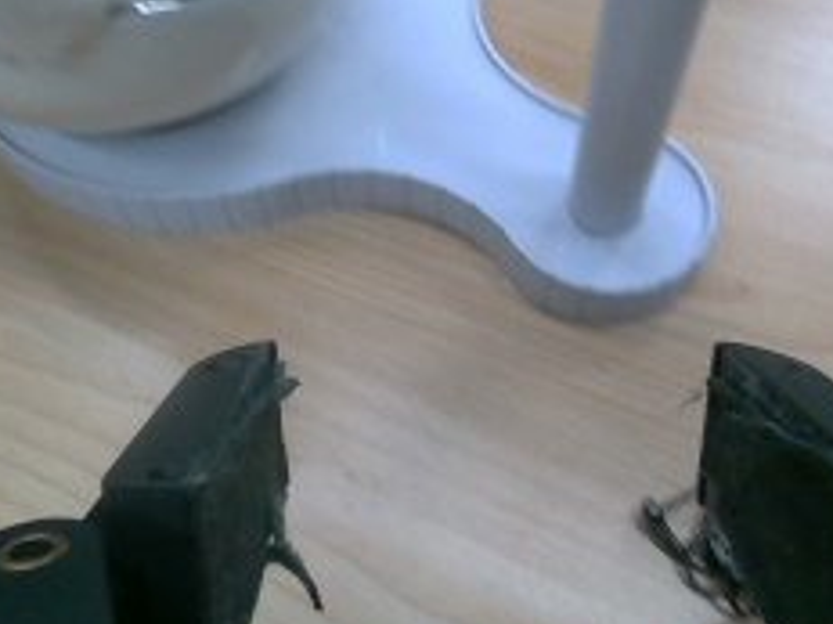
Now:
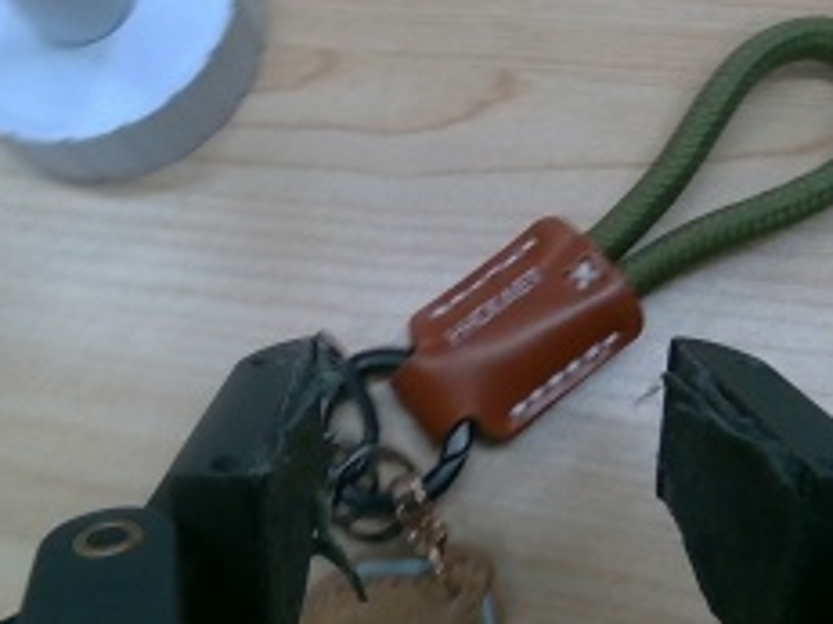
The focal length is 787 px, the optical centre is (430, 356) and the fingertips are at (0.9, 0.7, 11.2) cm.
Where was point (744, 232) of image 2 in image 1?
out of view
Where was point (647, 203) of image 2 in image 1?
out of view
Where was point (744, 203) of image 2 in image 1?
out of view
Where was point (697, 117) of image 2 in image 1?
out of view
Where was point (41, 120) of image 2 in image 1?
[569, 272]
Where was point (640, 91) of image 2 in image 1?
out of view
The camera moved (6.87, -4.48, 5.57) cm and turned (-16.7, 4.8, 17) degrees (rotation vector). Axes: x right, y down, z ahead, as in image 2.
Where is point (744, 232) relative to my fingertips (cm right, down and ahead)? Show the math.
In image 1: out of view, so can't triangulate
Depth by eye ~ 13.0 cm
Right of the camera = (x - centre x) * depth / focal length = (744 - 430) * 13.0 / 787 = 5.2 cm
Down from the camera = (y - centre y) * depth / focal length = (232 - 356) * 13.0 / 787 = -2.0 cm
Offset = (right, down, depth) - fingertips = (5.2, -2.0, 13.0) - (0.9, 0.7, 11.2) = (4.3, -2.7, 1.8) cm
Between the fingers? no
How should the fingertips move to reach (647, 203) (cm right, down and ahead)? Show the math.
In image 1: out of view, so can't triangulate
Depth by eye ~ 13.2 cm
Right of the camera = (x - centre x) * depth / focal length = (647 - 430) * 13.2 / 787 = 3.6 cm
Down from the camera = (y - centre y) * depth / focal length = (203 - 356) * 13.2 / 787 = -2.6 cm
Offset = (right, down, depth) - fingertips = (3.6, -2.6, 13.2) - (0.9, 0.7, 11.2) = (2.7, -3.3, 2.0) cm
Between the fingers? no
